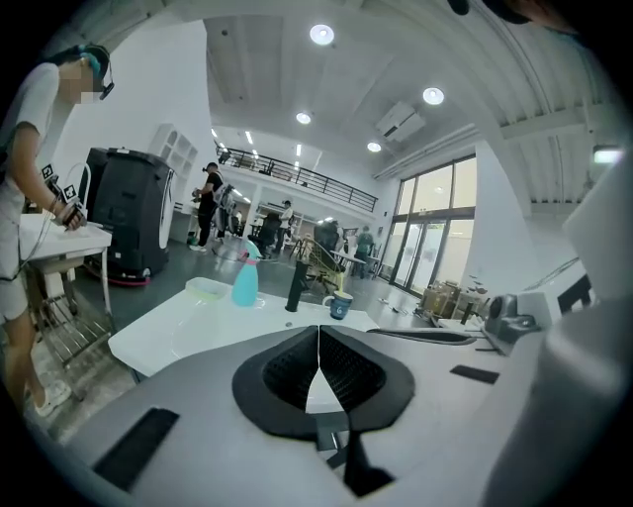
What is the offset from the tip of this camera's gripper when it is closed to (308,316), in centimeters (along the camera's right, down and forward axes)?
(-3.8, 16.4, 37.6)

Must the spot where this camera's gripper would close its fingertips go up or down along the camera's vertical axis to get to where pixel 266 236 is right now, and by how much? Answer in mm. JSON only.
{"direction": "up", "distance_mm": 433}

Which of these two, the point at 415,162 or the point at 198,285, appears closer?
the point at 198,285

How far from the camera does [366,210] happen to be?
6.38 m

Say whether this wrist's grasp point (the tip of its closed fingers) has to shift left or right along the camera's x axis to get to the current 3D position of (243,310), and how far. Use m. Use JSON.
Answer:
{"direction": "left", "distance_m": 0.224}

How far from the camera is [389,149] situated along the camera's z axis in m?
4.96

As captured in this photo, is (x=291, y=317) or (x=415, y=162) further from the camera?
(x=415, y=162)

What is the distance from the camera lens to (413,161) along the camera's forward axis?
431.6cm

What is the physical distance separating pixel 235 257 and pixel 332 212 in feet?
15.84

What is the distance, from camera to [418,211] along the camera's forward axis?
4.50m

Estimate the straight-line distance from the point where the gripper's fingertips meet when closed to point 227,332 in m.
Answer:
0.30

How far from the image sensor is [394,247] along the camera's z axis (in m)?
5.30

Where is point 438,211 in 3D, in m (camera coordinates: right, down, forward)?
(3.672, -1.251, 3.689)

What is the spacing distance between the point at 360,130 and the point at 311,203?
3.59 meters

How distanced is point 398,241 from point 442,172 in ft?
9.41

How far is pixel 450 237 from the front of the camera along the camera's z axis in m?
3.24

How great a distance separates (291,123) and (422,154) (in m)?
5.15

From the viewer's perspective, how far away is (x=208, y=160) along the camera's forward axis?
2707 millimetres

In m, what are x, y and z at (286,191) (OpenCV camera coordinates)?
(-1.223, -2.445, 5.643)

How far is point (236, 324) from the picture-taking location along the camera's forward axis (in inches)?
12.78

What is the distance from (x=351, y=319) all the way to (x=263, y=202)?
6817 mm

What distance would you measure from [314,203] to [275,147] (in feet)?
11.80

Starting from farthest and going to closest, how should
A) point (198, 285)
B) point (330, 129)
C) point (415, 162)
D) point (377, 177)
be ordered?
point (377, 177) > point (330, 129) > point (415, 162) > point (198, 285)

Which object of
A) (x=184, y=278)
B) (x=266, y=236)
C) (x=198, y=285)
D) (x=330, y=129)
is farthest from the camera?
(x=330, y=129)

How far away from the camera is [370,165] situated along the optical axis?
6166 millimetres

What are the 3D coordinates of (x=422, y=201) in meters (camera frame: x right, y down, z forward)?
(3.662, -1.777, 4.385)

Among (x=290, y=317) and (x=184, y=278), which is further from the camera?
(x=184, y=278)
